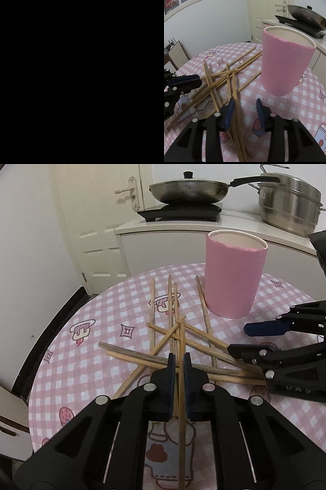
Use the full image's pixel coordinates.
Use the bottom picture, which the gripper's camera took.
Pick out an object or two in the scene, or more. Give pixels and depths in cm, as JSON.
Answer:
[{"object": "pink checked tablecloth", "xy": [90, 364], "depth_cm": 19.3}]

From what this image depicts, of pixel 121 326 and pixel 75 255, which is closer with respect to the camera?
pixel 121 326

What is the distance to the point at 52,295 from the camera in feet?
3.891

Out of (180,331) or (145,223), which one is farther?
(145,223)

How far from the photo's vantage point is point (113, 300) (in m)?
0.277

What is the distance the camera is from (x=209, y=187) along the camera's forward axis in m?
0.334

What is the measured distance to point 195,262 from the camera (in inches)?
17.48

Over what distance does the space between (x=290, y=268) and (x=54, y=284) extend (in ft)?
5.512

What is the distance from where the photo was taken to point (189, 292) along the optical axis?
10.21 inches

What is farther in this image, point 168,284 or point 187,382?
point 168,284

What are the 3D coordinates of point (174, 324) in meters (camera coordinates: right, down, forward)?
(0.016, -0.003, 0.211)

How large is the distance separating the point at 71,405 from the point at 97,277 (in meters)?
1.443

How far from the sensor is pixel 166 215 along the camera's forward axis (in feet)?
1.318

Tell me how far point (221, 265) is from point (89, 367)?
213 millimetres

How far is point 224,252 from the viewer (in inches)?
5.71

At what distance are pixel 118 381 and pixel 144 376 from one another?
33 mm

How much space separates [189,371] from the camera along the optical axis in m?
0.096

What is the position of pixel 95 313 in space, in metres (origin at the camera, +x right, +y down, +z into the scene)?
(-0.124, -0.024, 0.263)
